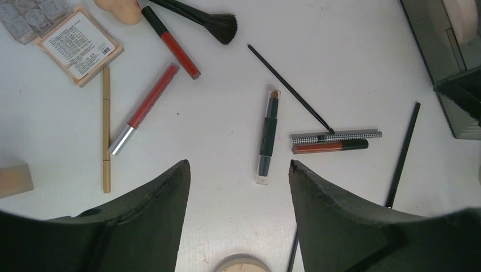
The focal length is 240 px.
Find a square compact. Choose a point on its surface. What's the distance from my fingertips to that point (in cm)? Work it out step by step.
Where the fingertips would meet: at (239, 165), depth: about 14.9 cm
Square compact: at (79, 45), depth: about 28.4 cm
Ahead = object depth - fingertip depth = 28.4 - 14.9 = 13.5 cm
Right of the fingertips: about -18.9 cm
Down from the fingertips: about -12.5 cm
Distance = sqrt(ahead^2 + right^2 + down^2) = sqrt(13.5^2 + (-18.9)^2 + (-12.5)^2) = 26.4 cm
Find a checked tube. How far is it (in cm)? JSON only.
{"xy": [334, 136], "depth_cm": 32.4}
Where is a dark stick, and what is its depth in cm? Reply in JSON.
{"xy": [267, 136], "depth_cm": 30.8}
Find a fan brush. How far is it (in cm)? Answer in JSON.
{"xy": [198, 17], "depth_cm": 30.1}
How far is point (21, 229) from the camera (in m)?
0.039
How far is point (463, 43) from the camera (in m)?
0.309
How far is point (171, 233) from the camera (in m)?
0.107
